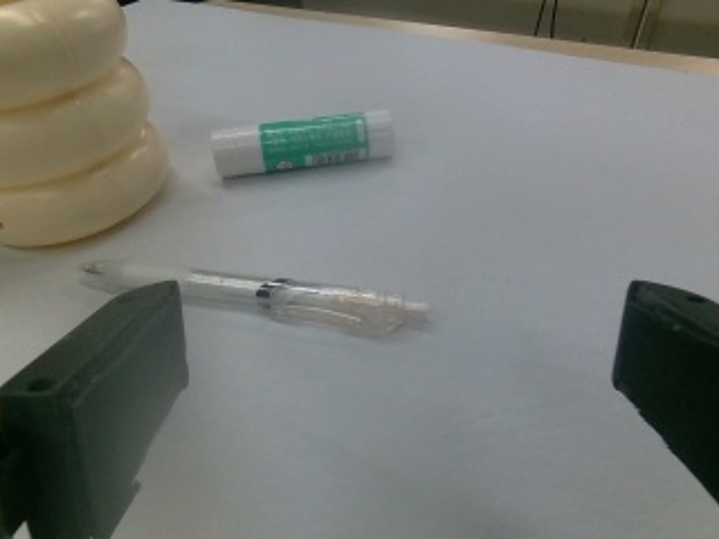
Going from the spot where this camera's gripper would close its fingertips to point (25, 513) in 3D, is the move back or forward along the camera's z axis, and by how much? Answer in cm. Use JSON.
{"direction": "back", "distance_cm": 5.1}

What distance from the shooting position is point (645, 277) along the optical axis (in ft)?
0.626

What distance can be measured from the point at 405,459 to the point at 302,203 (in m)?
0.141

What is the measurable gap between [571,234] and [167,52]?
0.392 metres

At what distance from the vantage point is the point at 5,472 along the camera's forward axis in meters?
0.058

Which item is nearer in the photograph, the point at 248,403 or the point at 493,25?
the point at 248,403

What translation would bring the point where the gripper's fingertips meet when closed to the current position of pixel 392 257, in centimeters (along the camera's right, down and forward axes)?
(0.6, -1.2, 9.6)

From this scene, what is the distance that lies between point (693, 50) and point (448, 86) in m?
1.250

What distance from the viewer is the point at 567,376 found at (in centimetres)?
15.9

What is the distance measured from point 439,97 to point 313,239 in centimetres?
16.6

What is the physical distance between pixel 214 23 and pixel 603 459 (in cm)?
51.8

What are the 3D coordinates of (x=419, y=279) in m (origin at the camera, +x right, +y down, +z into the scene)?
(0.024, 0.004, 0.197)

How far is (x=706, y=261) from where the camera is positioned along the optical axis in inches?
7.71

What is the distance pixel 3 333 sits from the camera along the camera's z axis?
18.7cm

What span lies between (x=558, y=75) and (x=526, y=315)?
23.9 centimetres

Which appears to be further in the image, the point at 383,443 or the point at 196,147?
the point at 196,147

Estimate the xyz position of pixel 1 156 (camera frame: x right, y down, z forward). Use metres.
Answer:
(-0.141, -0.045, 0.189)

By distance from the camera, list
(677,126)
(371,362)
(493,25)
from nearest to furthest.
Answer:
1. (371,362)
2. (677,126)
3. (493,25)

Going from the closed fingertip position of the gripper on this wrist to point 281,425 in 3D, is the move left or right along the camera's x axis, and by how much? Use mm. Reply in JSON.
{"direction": "left", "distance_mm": 32}

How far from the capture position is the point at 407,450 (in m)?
0.144

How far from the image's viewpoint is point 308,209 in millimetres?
239

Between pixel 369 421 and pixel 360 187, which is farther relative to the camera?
pixel 360 187

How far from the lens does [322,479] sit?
0.454 ft

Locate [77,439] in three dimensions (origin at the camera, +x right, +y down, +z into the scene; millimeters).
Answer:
(-35, 21, 60)

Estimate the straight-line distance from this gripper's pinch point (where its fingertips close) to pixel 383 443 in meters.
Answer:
0.056

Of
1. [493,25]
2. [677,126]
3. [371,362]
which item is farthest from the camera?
[493,25]

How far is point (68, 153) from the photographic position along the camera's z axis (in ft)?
0.655
